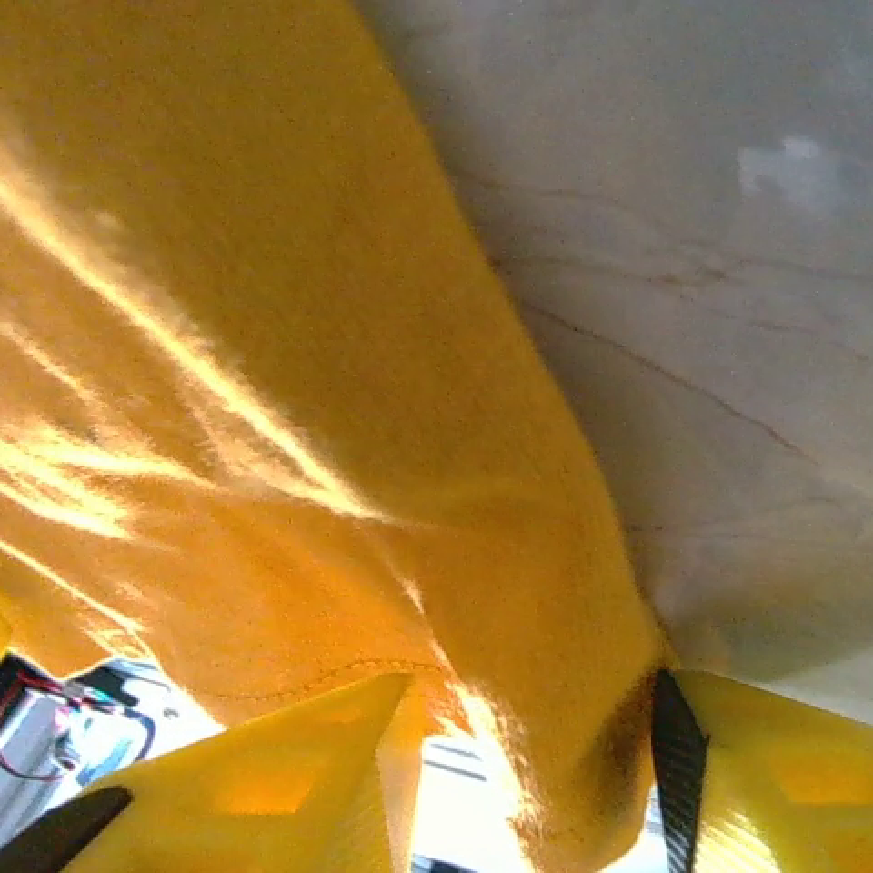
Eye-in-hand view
* **the cloth at pixel (571, 730) camera range:** 0.08 metres.
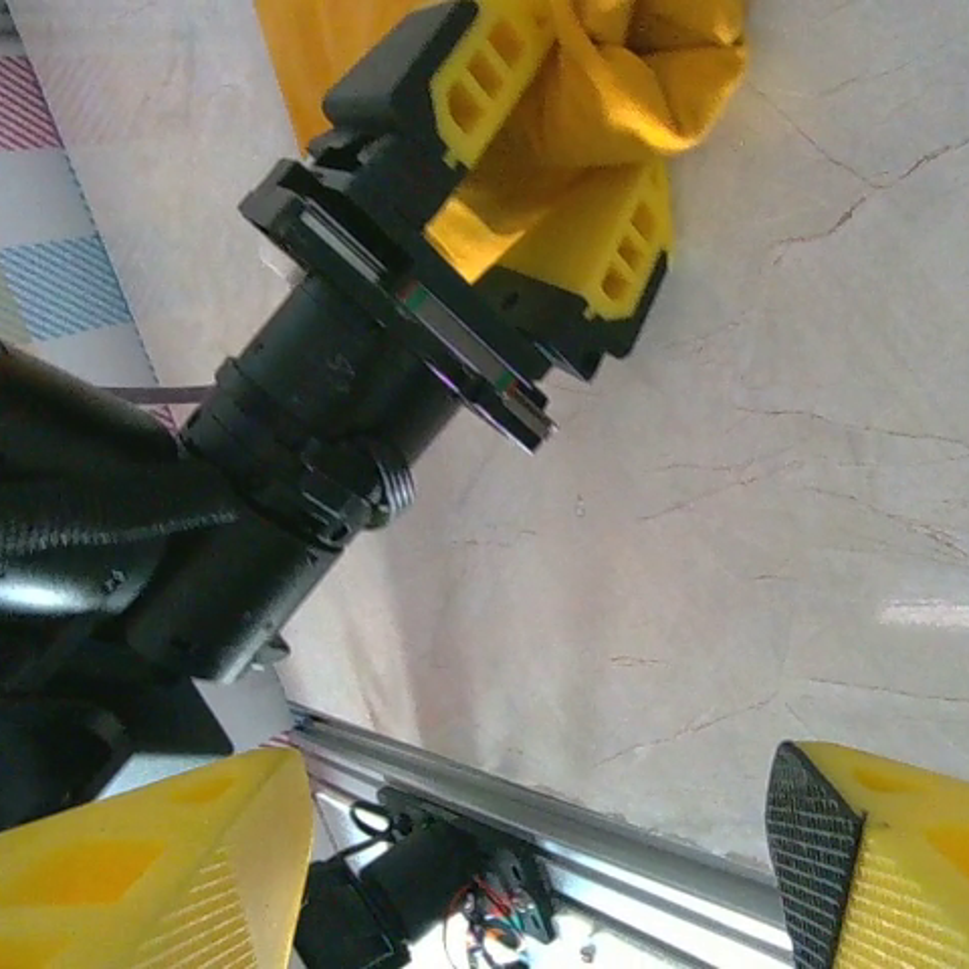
* **the orange t-shirt at pixel (667, 69) camera range:** 0.22 metres.
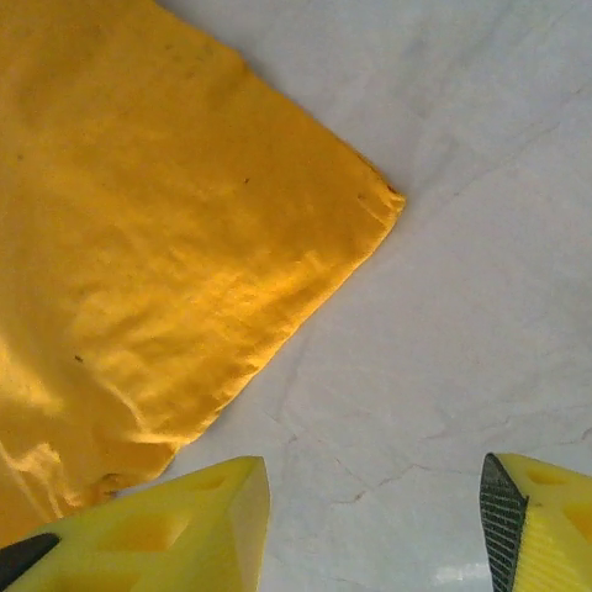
* **the orange t-shirt at pixel (138, 222) camera range:** 0.30 metres.
